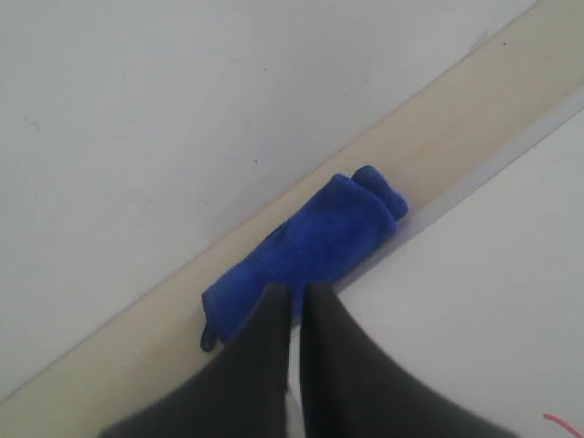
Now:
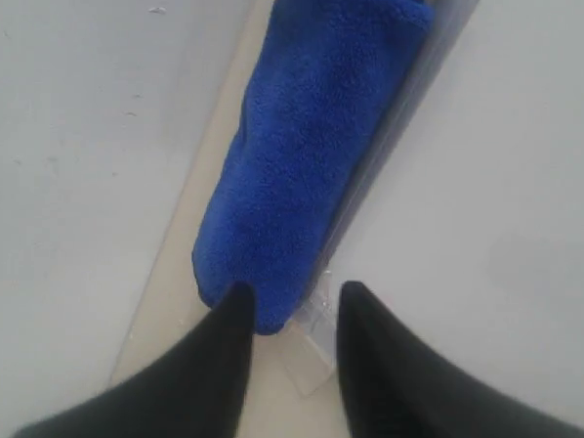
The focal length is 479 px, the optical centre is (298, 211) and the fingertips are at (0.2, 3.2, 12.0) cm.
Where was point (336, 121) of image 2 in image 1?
[342, 251]
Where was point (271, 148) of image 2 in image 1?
[302, 250]
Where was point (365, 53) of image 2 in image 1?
[366, 229]
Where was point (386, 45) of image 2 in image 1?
[376, 230]
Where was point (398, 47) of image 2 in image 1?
[379, 234]
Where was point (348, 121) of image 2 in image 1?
[347, 254]
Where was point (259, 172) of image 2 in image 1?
[288, 259]
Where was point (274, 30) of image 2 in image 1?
[321, 200]
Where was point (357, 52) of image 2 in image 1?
[364, 227]
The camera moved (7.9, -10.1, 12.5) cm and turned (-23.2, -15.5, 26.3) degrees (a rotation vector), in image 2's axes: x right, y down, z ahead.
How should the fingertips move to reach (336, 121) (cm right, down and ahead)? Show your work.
Match in image 1: (342, 251)
Lens distortion: small
With the camera's turn undone = (342, 251) rotated by (23.2, 15.5, -26.3) degrees = (451, -7)
Shift in y = -7 − 121 = -128 px
Pixels from centre = -7 − 211 = -218 px
Depth = (focal length × move down − pixels from centre × move ahead) / shift = (479 × (-10.1) − (-218) × 12.5) / (-128) = (-4837.9 − (-2725)) / (-128) = -2112.9 / (-128) = 16.5 cm
Right of the camera = (x − centre x) × depth / focal length = (336 − 298) × 16.5 / 479 = 1.3 cm
Down from the camera = (y − centre y) × depth / focal length = (121 − 211) × 16.5 / 479 = -3.1 cm
Offset = (right, down, depth) − fingertips = (1.3, -3.1, 16.5) − (0.2, 3.2, 12.0) = (1.1, -6.3, 4.5) cm
Would the fingertips close on that exact spot? no
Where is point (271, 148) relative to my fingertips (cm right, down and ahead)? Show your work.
Match in image 1: (302, 250)
Lens distortion: small
With the camera's turn undone = (302, 250) rotated by (23.2, 15.5, -26.3) degrees = (407, 15)
Shift in x = 407 − 271 = 136 px
Pixels from centre = 407 − 298 = 109 px
Depth = (focal length × move right − pixels from centre × move ahead) / shift = (479 × 7.9 − 109 × 12.5) / 136 = (3784.1 − 1362.5) / 136 = 2421.6 / 136 = 17.8 cm
Right of the camera = (x − centre x) × depth / focal length = (271 − 298) × 17.8 / 479 = -1.0 cm
Down from the camera = (y − centre y) × depth / focal length = (148 − 211) × 17.8 / 479 = -2.3 cm
Offset = (right, down, depth) − fingertips = (-1.0, -2.3, 17.8) − (0.2, 3.2, 12.0) = (-1.2, -5.5, 5.8) cm
Would the fingertips close on that exact spot? no
